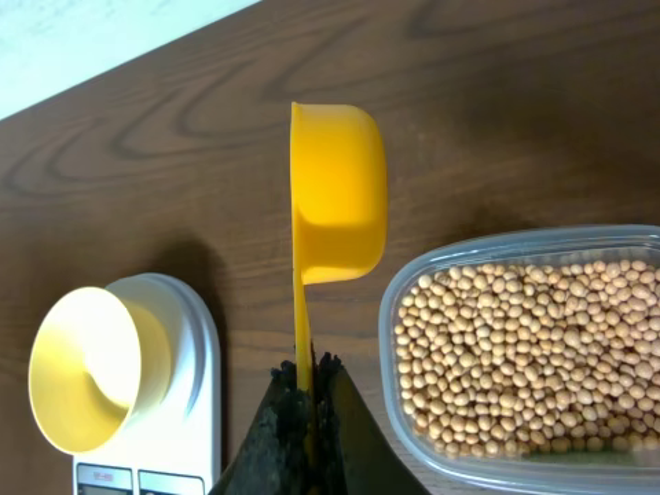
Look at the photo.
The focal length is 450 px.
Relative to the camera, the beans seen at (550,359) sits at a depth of 23.5 centimetres.
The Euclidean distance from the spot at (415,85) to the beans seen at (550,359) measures 22.1 centimetres.
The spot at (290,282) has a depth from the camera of 35.7 centimetres.
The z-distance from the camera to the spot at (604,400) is 23.0 centimetres.
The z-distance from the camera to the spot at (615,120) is 29.3 centimetres.
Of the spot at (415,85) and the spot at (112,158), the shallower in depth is the spot at (415,85).
